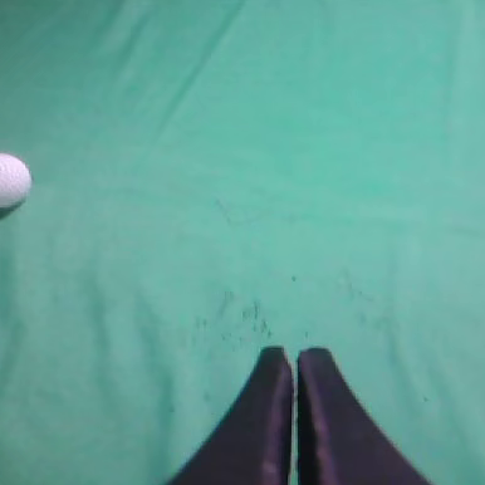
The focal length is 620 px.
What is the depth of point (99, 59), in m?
0.607
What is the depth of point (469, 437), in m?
0.312
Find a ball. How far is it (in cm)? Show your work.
Location: (3, 180)
Edges: (1, 153), (1, 207)
Apparent size = 207 − 153 = 54 px
Physical size ≈ 3.9 cm
Depth = focal length × physical size / apparent size = 620 × 3.9 / 54 = 44.8 cm
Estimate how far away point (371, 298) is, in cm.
37.7
